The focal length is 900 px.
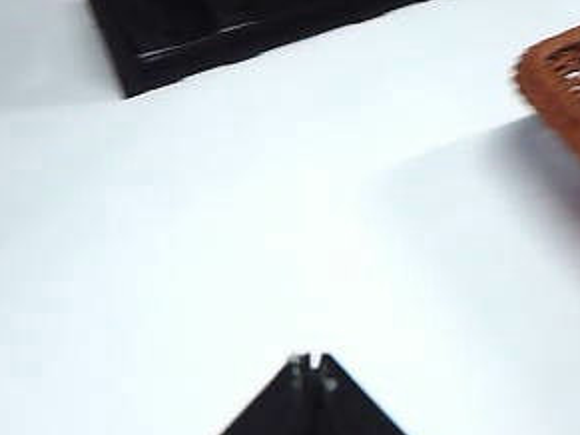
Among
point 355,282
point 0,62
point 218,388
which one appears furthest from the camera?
point 0,62

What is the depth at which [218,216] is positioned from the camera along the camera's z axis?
0.48m

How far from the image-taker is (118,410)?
15.54 inches

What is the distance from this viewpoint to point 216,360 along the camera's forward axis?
407mm

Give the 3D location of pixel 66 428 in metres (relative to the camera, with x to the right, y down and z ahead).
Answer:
(-0.096, 0.090, 0.393)

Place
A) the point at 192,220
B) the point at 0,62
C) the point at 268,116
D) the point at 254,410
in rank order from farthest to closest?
the point at 0,62 > the point at 268,116 > the point at 192,220 > the point at 254,410

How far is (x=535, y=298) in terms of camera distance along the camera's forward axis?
1.319 ft

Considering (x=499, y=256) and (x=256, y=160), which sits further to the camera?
(x=256, y=160)

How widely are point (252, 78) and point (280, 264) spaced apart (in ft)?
0.58

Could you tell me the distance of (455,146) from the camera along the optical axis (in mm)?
493

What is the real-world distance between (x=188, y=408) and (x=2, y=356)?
102mm

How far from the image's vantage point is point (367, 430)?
10.4 cm

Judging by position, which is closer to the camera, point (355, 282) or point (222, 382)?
point (222, 382)

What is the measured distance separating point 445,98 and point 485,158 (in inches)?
2.47

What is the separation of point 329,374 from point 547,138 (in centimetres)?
39.0

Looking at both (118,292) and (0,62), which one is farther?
(0,62)

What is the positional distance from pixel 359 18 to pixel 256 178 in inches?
6.73

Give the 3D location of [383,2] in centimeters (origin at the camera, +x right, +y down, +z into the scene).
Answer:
(6.4, -14.6, 61.0)

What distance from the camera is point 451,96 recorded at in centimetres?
52.8

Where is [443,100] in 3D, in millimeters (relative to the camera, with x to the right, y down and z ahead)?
(90, -69, 528)

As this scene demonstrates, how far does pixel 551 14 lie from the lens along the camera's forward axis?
57.9 centimetres

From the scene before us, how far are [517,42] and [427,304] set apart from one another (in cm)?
22.6

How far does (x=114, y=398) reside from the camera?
401 millimetres
